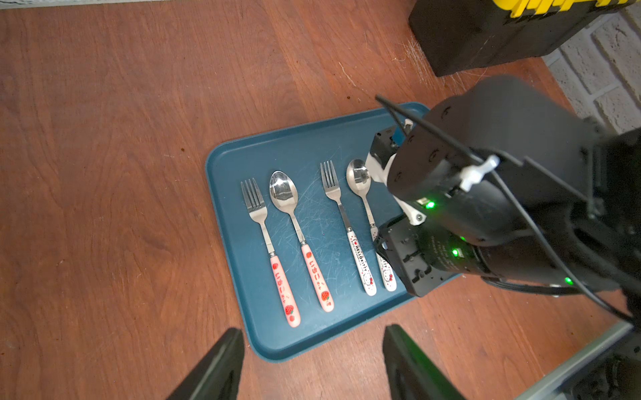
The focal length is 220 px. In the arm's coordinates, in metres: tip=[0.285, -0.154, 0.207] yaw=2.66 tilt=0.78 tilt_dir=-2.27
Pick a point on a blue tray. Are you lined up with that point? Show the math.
Blue tray: at (292, 150)
Going straight down, the gripper lands at: (284, 294)
Gap right in the image: about 0.006 m
Gap up in the image: about 0.188 m
Image right, in the arm's axes = (cos(yaw), sin(yaw)) = (cos(2.66), sin(2.66)) = (-0.886, 0.463)
Image up, in the arm's axes = (-sin(yaw), cos(yaw)) = (-0.463, -0.886)
Move = gap right * image right + gap up * image up = 0.006 * (-0.886, 0.463) + 0.188 * (-0.463, -0.886) = (-0.092, -0.164) m
New position = tip + move = (0.285, -0.154) + (-0.092, -0.164) = (0.193, -0.318) m
Distance to move = sqrt((-0.092)^2 + (-0.164)^2) = 0.188 m
Lined up (within 0.02 m)? 0.188 >= 0.02, so no
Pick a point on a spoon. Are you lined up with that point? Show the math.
Spoon: at (283, 193)
Going straight down, the gripper lands at: (284, 294)
Gap right in the image: about -0.005 m
Gap up in the image: about 0.118 m
Image right, in the arm's axes = (cos(yaw), sin(yaw)) = (cos(2.66), sin(2.66)) = (-0.886, 0.463)
Image up, in the arm's axes = (-sin(yaw), cos(yaw)) = (-0.463, -0.886)
Move = gap right * image right + gap up * image up = -0.005 * (-0.886, 0.463) + 0.118 * (-0.463, -0.886) = (-0.050, -0.107) m
New position = tip + move = (0.285, -0.154) + (-0.050, -0.107) = (0.235, -0.261) m
Distance to move = sqrt((-0.050)^2 + (-0.107)^2) = 0.118 m
Lined up (within 0.02 m)? 0.118 >= 0.02, so no
